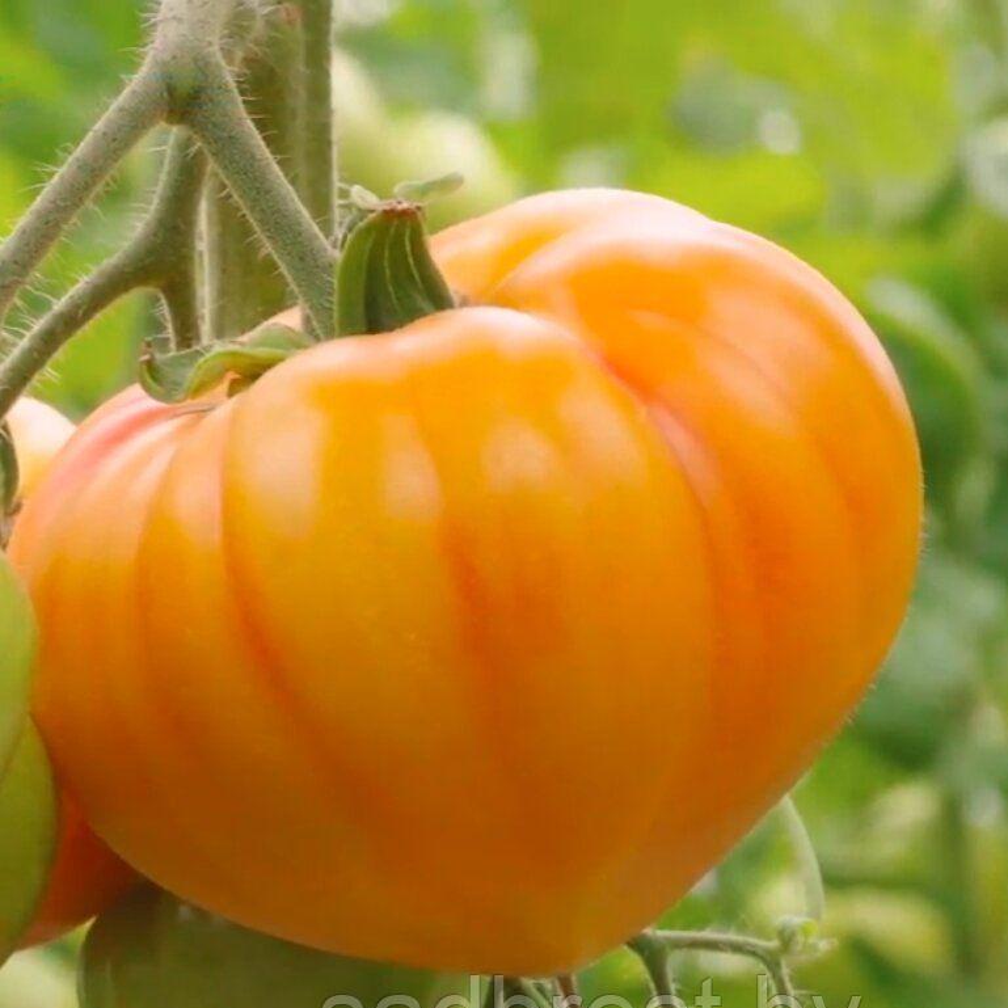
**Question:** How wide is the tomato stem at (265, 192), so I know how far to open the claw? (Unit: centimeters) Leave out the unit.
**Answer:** 0.6

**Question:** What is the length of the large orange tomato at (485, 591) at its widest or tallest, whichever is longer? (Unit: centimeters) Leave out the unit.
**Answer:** 10.1

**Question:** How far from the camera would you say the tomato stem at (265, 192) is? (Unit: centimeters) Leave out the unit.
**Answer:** 41.2

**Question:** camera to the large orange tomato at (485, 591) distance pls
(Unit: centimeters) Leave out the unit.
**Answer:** 38.2

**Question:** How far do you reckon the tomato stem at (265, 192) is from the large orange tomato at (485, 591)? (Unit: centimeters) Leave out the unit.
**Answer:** 6.2

